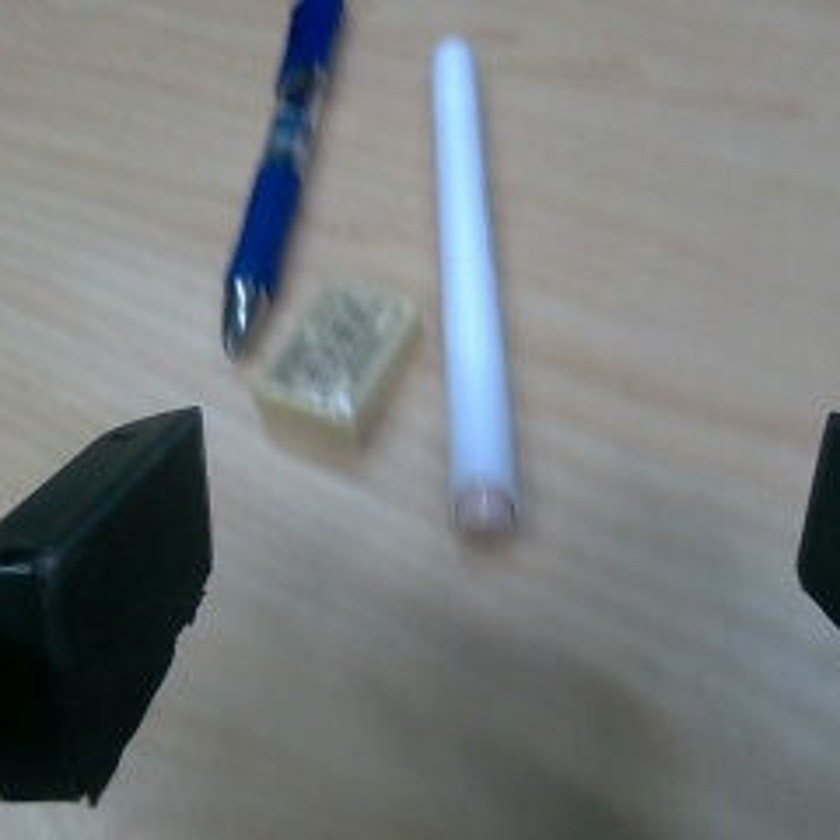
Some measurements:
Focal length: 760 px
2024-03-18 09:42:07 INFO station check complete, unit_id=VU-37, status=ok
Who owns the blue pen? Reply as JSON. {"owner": null, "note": "can't tell from the photo"}
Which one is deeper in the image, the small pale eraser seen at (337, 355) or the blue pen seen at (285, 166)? blue pen
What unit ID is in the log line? The unit ID is VU-37.
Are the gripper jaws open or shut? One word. Open
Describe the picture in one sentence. A blue pen, a small pale yellowish block with dark print and a white pen-like stick lie on a light wooden surface, with black gripper jaws at the edges.
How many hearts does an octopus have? Three hearts
